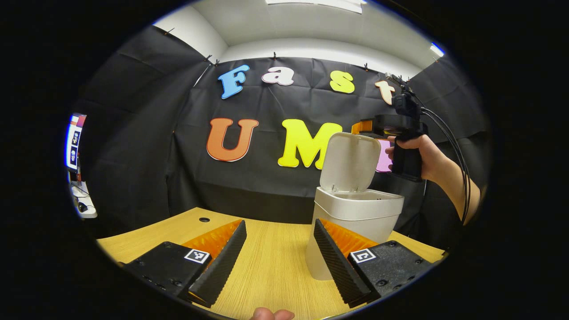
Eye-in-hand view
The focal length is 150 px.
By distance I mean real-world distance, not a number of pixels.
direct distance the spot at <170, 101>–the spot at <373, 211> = 110.3 cm
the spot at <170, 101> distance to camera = 60.2 cm
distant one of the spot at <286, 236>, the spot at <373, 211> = the spot at <286, 236>
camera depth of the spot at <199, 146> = 71.2 cm
